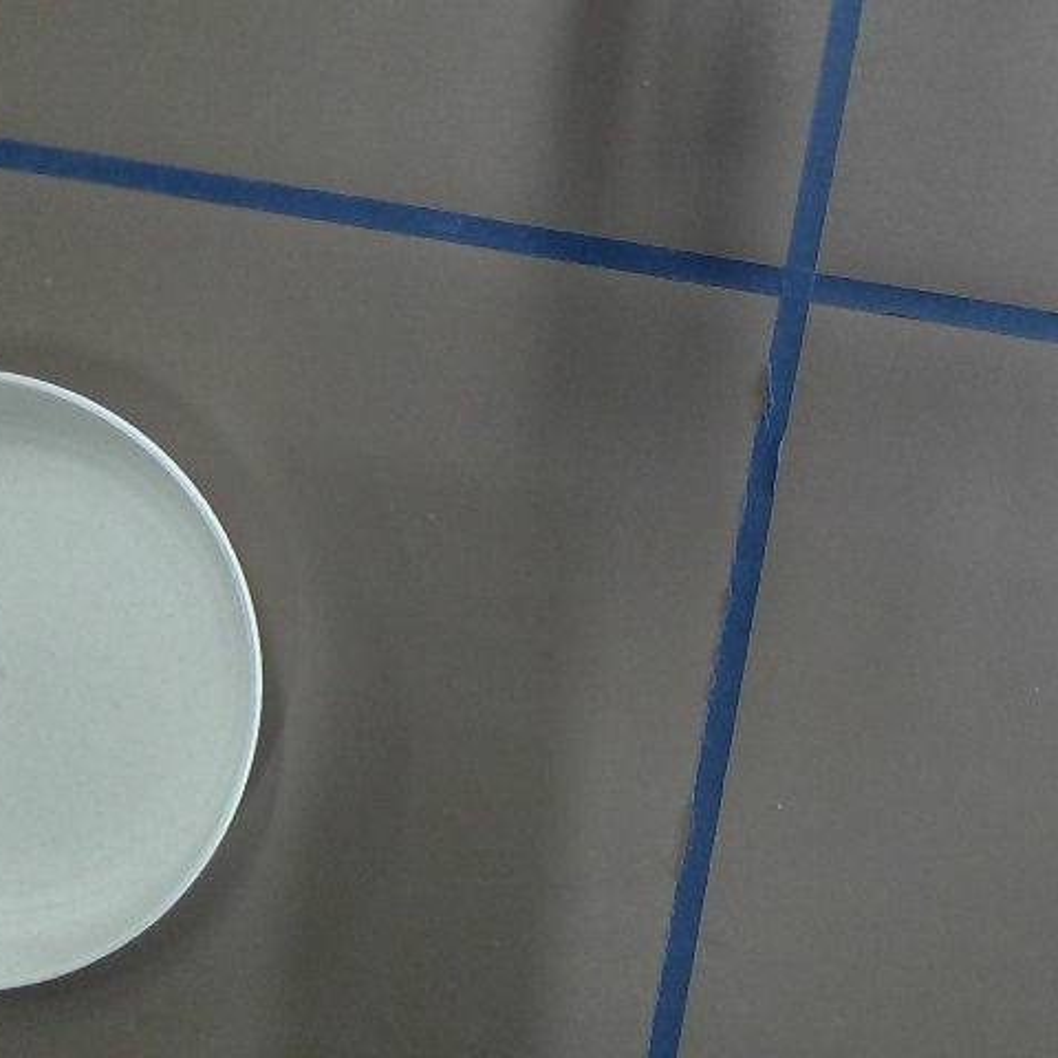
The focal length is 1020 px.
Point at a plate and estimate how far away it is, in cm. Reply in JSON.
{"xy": [78, 684], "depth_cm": 35.2}
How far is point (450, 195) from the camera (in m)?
0.35
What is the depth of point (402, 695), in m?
0.35
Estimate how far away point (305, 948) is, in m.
0.35
